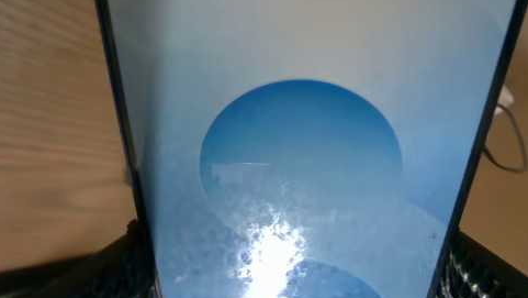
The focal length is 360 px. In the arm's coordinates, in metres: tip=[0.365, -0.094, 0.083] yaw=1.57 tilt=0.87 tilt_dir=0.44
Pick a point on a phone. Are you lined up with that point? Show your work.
Phone: at (306, 123)
Where the gripper would land if lowered straight down: (294, 249)
Error right in the picture ≈ 0.013 m
Error up in the picture ≈ 0.032 m
Picture right, in the arm's axes = (cos(yaw), sin(yaw)) = (cos(1.57), sin(1.57)) = (0.001, 1.000)
Picture up, in the arm's axes = (-sin(yaw), cos(yaw)) = (-1.000, 0.001)
Move = error right × picture right + error up × picture up = 0.013 × (0.001, 1.000) + 0.032 × (-1.000, 0.001) = (-0.032, 0.013) m
Target = tip + move = (0.365, -0.094) + (-0.032, 0.013) = (0.333, -0.081) m
Length of the move = √((-0.032)² + 0.013²) = 0.035 m
Lined up (within 0.02 m)? 0.035 ≥ 0.02, so no
